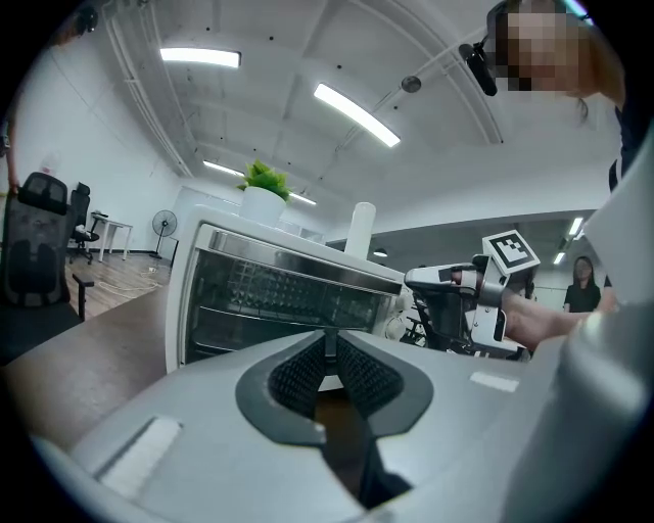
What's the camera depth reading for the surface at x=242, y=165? Estimated at 3.85 m.
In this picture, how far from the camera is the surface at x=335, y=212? About 5.65 m from the camera.
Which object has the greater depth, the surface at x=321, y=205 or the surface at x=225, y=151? Probably the surface at x=321, y=205.
